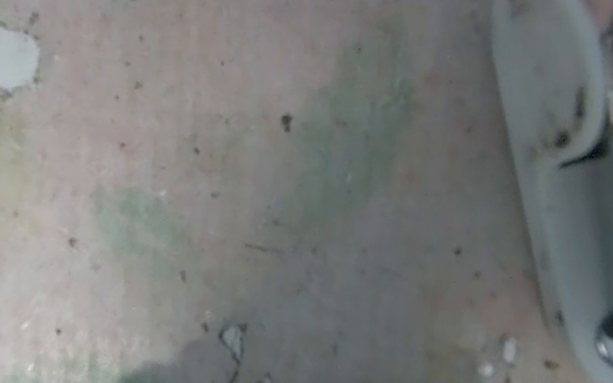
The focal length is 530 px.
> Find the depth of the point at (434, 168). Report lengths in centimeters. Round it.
around 9 cm
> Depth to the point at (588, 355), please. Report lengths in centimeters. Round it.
around 9 cm
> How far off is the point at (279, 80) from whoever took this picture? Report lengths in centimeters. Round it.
around 9 cm
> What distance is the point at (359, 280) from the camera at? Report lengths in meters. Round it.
around 0.10 m
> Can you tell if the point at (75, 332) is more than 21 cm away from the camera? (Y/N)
N
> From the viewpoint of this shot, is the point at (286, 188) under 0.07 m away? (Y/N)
N
